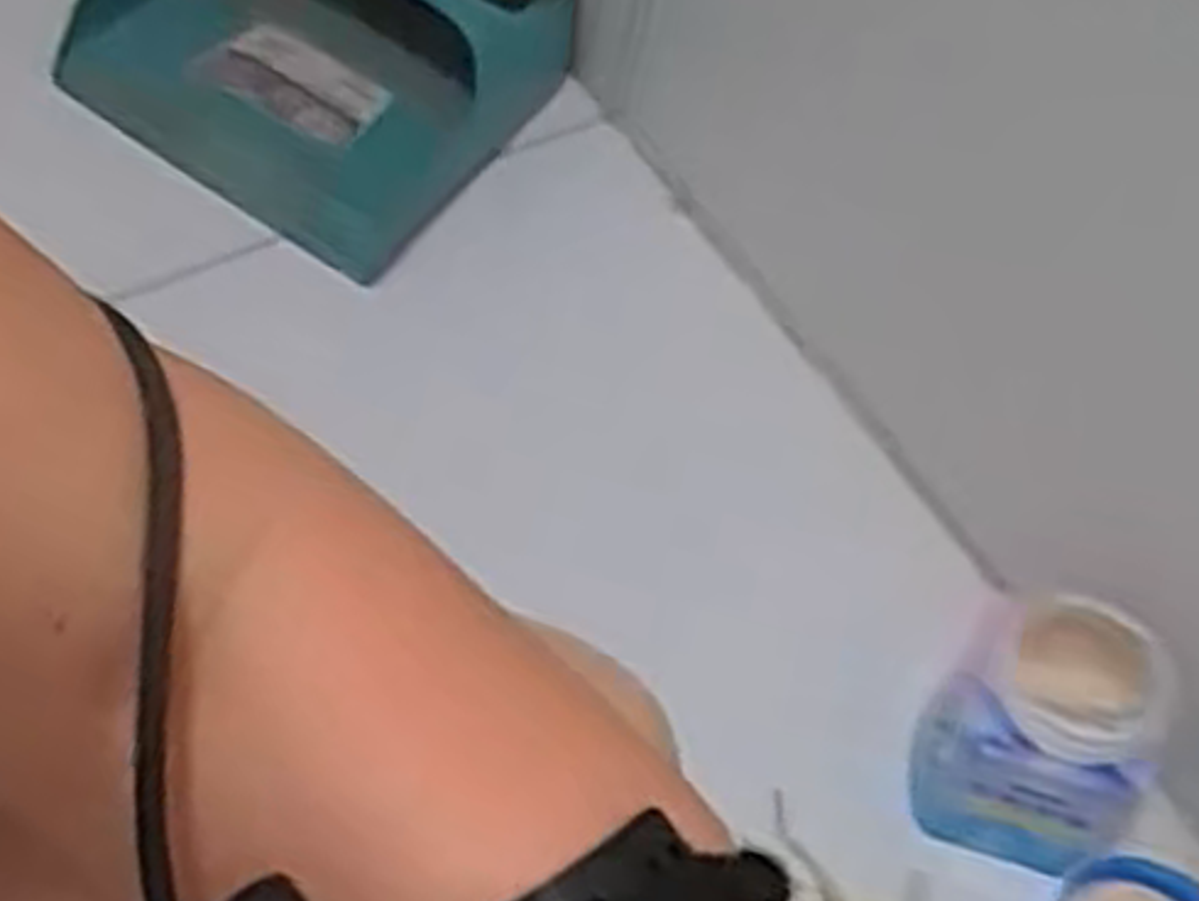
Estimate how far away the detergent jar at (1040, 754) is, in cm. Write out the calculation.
Endpoints: (1052, 594), (1052, 879)
Actual size: about 12.5 cm
Apparent size = 879 - 594 = 285 px
Focal length: about 1800 px
Distance = focal length * actual size / apparent size = 1800 * 12.5 / 285 = 78.9 cm
